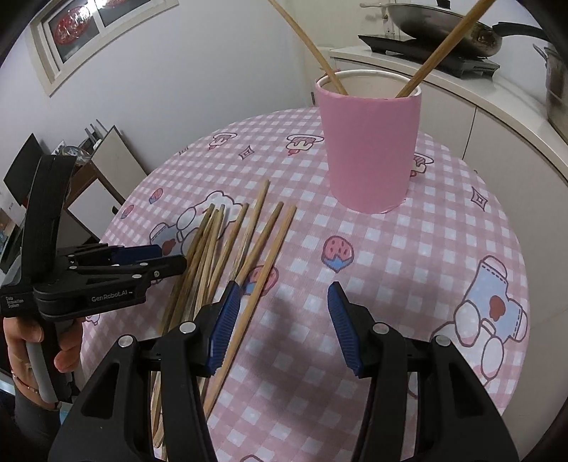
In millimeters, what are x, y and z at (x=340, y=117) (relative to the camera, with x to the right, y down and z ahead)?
(37, -74, 125)

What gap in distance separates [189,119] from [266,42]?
0.763 m

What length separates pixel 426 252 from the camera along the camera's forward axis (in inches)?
5.94

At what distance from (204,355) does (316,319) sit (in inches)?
3.73

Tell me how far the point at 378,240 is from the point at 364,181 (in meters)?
0.050

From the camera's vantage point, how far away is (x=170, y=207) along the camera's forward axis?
26.2cm

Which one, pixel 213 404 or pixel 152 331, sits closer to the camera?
pixel 213 404

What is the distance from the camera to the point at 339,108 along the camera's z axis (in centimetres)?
12.0

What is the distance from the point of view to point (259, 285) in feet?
0.549

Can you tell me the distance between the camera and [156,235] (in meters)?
0.237

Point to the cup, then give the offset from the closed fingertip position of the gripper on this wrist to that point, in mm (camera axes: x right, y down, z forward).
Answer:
(373, 142), offset (58, -95, -1)

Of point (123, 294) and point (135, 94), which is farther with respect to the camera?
point (135, 94)

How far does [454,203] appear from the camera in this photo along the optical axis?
16.8 cm

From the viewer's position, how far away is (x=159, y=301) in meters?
0.182

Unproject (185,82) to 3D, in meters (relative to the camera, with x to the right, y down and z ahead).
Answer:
(-0.630, -0.962, 1.073)

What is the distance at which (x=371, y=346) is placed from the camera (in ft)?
0.234

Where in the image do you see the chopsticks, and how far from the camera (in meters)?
[251, 233], 0.201 meters
